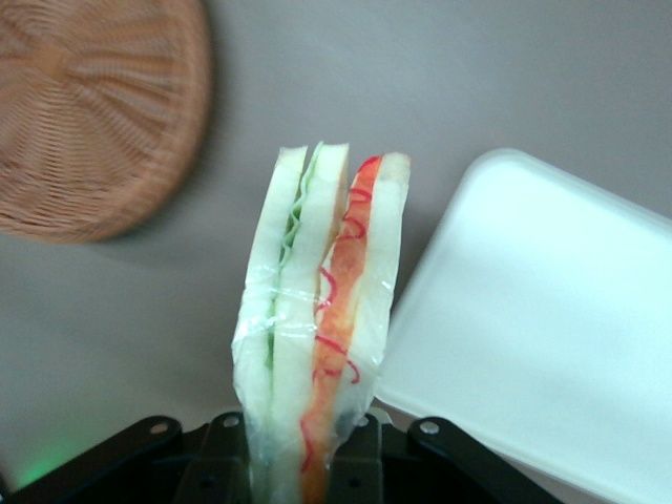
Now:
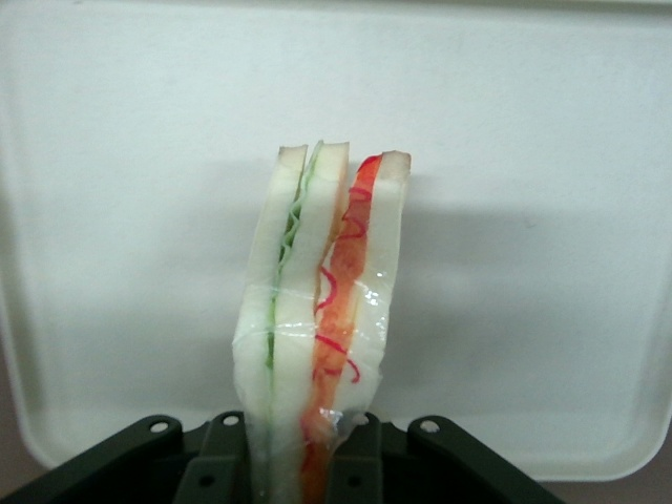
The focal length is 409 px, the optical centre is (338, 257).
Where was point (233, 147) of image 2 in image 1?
[569, 267]
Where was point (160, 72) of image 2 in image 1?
[555, 218]
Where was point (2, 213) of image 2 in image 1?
[426, 249]
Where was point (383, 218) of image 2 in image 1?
moved
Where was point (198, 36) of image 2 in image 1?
[587, 209]
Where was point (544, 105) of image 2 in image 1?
out of view
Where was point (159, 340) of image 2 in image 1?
[464, 344]
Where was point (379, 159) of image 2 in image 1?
moved
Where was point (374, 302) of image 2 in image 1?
moved
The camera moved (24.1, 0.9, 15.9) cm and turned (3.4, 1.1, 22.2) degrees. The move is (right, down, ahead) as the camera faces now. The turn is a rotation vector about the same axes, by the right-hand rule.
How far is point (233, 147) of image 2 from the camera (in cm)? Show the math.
Same point in image 1: (569, 267)
Lens distortion: small
Without the rotation = (569, 267) rotated by (-3.4, -1.1, -22.2) degrees = (550, 205)
Shift in x = 550 - 233 = 317 px
Pixels from centre = 550 - 338 = 212 px
Depth = (focal length · move right - pixels from centre · move ahead) / shift = (409 · 24.1 - 212 · 15.9) / 317 = (9856.9 - 3370.8) / 317 = 6486.1 / 317 = 20.5 cm
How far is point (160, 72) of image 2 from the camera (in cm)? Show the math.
Same point in image 1: (555, 218)
Lens distortion: small
Without the rotation = (555, 218) rotated by (-3.4, -1.1, -22.2) degrees = (518, 166)
Shift in x = 518 - 160 = 358 px
Pixels from centre = 518 - 338 = 180 px
Depth = (focal length · move right - pixels from centre · move ahead) / shift = (409 · 24.1 - 180 · 15.9) / 358 = (9856.9 - 2862) / 358 = 6994.9 / 358 = 19.5 cm
